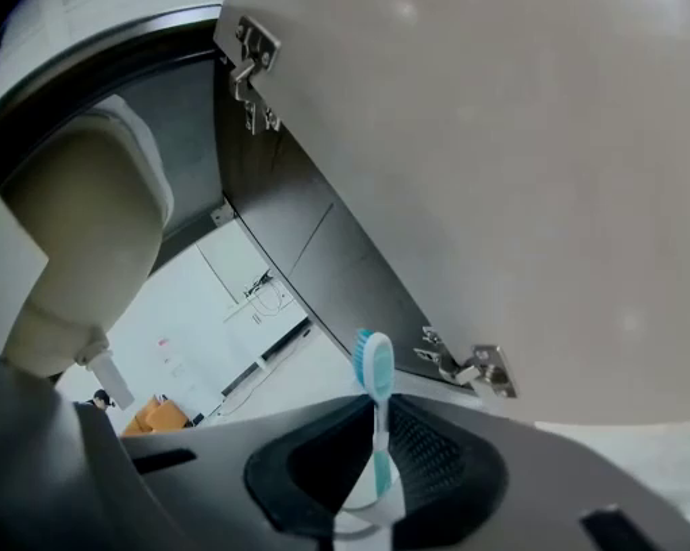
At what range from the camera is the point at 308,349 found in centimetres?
178.4

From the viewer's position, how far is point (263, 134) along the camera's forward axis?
0.655 ft

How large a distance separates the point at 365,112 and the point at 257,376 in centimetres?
276.6

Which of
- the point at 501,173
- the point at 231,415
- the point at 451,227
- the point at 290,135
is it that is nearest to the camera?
the point at 501,173

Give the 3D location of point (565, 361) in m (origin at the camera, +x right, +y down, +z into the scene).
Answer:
(0.125, 0.047, 0.070)

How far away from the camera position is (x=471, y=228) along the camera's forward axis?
0.274 ft

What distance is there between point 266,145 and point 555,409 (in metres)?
0.37

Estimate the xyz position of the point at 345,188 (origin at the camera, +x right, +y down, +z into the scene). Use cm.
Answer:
(-0.1, -5.6, 12.8)

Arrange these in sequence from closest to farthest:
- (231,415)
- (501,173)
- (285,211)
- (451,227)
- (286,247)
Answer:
(501,173) < (451,227) < (285,211) < (286,247) < (231,415)

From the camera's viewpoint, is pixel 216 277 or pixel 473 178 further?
pixel 216 277

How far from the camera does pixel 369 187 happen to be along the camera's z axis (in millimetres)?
114

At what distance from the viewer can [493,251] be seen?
0.08 m

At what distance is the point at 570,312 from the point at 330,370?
114.0 cm

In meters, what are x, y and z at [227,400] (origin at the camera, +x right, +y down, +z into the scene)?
(-1.536, 1.508, 2.178)

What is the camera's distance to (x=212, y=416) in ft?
6.38

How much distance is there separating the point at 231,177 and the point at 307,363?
4.473 feet

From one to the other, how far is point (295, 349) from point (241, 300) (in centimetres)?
138.7

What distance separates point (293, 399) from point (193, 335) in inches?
91.49

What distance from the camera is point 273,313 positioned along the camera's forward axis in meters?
2.52

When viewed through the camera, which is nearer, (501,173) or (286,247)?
(501,173)

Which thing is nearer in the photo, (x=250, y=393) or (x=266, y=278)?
(x=250, y=393)

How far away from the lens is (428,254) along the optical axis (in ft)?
0.36

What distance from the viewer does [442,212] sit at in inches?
3.57
